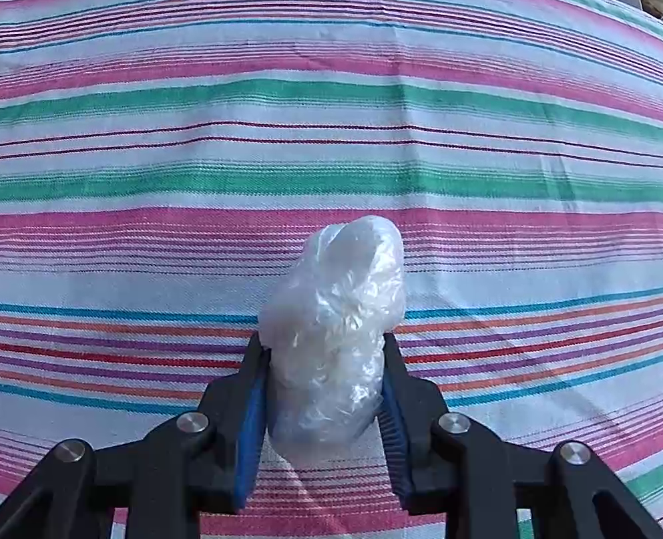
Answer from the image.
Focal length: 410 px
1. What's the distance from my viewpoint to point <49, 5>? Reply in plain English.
Measured from the camera, point <49, 5> is 0.18 m away.
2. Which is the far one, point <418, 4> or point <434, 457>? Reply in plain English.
Comparing point <418, 4> with point <434, 457>, the object at greater depth is point <418, 4>.
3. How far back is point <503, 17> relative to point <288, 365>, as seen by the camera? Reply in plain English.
With point <288, 365> set to zero depth, point <503, 17> sits at 0.10 m.
